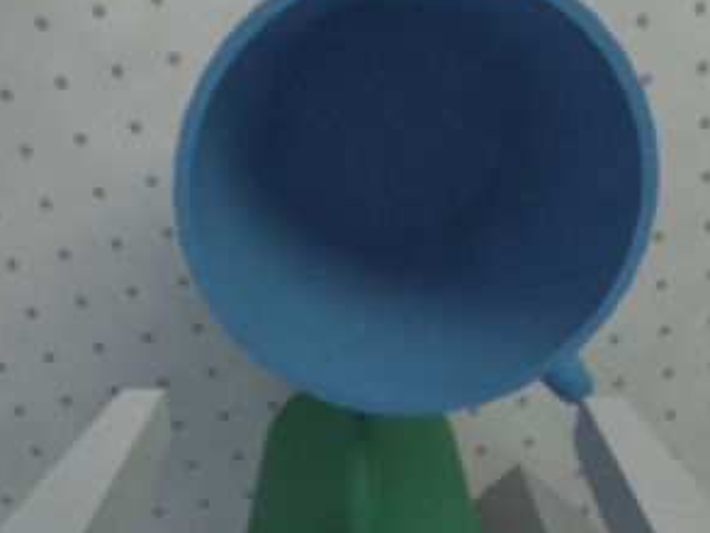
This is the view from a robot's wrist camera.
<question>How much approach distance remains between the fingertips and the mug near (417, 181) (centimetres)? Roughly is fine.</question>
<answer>13 cm</answer>
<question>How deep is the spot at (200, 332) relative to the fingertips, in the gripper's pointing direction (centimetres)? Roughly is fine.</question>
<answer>13 cm</answer>
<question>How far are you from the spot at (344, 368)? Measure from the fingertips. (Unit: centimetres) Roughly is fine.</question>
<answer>4 cm</answer>
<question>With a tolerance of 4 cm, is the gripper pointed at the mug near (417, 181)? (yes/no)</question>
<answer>yes</answer>
